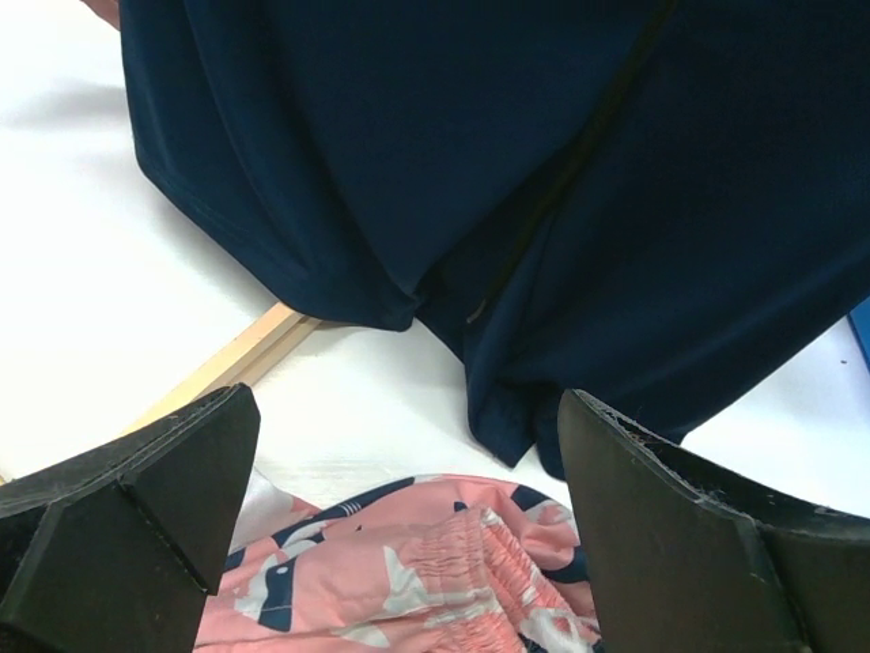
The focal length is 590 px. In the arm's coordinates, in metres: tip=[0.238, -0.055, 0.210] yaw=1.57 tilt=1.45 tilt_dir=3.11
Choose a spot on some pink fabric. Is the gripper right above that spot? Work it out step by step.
Pink fabric: pixel (409, 574)
Spot straight below the gripper: (327, 558)
Error right in the picture ≈ 0.031 m
Error up in the picture ≈ -0.019 m
Picture right, in the arm's axes = (cos(yaw), sin(yaw)) = (cos(1.57), sin(1.57)) = (0.001, 1.000)
Picture up, in the arm's axes = (-sin(yaw), cos(yaw)) = (-1.000, 0.001)
Move = error right · picture right + error up · picture up = 0.031 · (0.001, 1.000) + (-0.019) · (-1.000, 0.001) = (0.019, 0.031) m
New position = tip + move = (0.238, -0.055) + (0.019, 0.031) = (0.257, -0.024) m
Length of the move = √(0.019² + 0.031²) = 0.036 m
Lined up (within 0.02 m)? 0.036 ≥ 0.02, so no
